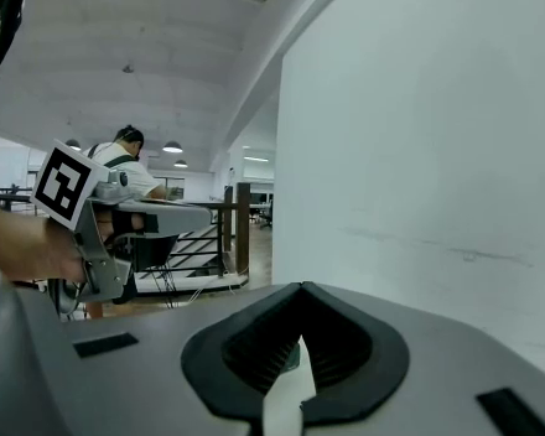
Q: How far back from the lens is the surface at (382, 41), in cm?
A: 35.1 cm
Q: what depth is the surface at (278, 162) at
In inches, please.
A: 42.2 in
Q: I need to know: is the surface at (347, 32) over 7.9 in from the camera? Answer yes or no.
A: Yes
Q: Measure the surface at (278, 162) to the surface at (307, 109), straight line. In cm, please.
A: 38.0 cm
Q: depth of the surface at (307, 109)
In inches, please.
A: 29.8 in
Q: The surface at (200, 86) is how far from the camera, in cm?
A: 348.5 cm
